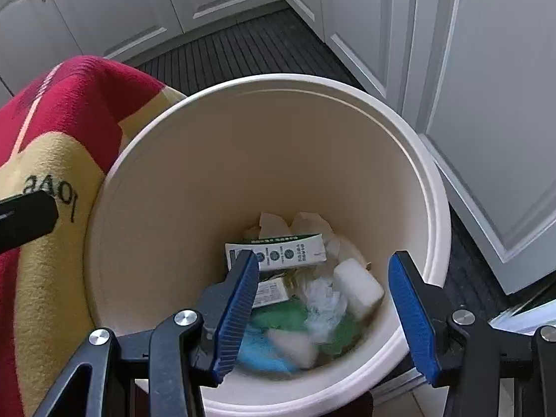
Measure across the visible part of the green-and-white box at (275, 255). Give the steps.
Actual size ≈ 3.7 cm
Edges: (274, 238), (277, 269)
Apparent size = √((277 − 274)² + (269 − 238)²) = 31 px
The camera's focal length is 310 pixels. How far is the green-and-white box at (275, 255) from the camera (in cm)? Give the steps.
Depth = focal length × actual size ÷ apparent size = 310 × 3.7 ÷ 31 = 37.0 cm
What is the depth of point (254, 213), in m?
0.402
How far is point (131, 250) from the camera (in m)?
0.226
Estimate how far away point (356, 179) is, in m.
0.299
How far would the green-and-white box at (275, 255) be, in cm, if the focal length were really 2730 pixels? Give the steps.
Depth = focal length × actual size ÷ apparent size = 2730 × 3.7 ÷ 31 = 325.8 cm
